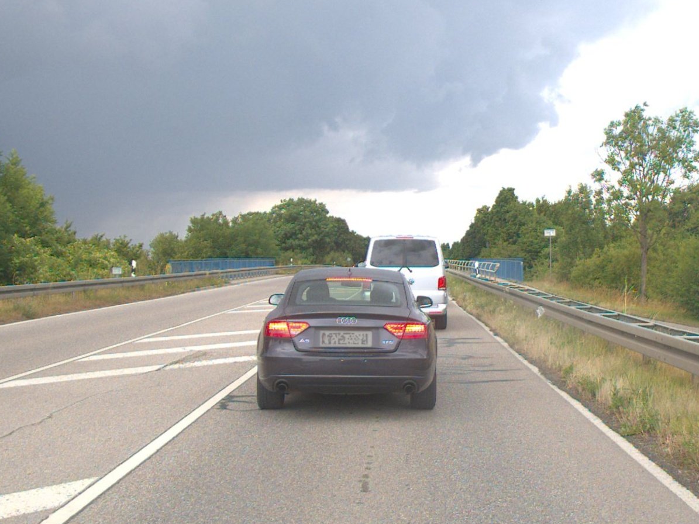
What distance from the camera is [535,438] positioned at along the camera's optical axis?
8032 mm

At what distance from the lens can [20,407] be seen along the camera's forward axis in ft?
32.5

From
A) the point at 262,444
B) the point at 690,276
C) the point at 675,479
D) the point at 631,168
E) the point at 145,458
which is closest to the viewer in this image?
the point at 675,479

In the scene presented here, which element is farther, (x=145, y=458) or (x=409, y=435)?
(x=409, y=435)

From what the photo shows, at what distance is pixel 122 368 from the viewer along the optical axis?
13.2 m

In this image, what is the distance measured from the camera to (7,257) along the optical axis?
31266 millimetres

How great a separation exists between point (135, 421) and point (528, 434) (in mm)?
3661

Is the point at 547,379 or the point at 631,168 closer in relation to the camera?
the point at 547,379

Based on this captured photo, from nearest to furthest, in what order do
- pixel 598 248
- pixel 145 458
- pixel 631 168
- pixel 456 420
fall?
1. pixel 145 458
2. pixel 456 420
3. pixel 631 168
4. pixel 598 248

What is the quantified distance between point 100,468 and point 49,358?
816 centimetres

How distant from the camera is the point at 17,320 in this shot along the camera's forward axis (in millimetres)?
22652

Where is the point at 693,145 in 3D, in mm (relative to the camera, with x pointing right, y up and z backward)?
(11422, 3682, -30612)

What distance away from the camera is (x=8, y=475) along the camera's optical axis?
22.3 feet

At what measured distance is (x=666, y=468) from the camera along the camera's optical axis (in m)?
6.86

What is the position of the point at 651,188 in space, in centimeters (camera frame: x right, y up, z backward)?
(945, 222, -2898)

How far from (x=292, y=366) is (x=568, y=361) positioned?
5282mm

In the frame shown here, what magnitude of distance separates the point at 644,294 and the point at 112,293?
1772 centimetres

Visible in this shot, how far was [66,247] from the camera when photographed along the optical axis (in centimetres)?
4343

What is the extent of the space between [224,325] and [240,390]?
10794 mm

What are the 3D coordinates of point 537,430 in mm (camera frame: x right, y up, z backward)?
(1704, -1457, -8449)

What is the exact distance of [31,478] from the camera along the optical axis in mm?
6825

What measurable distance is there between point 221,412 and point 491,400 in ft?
9.54

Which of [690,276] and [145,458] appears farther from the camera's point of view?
[690,276]
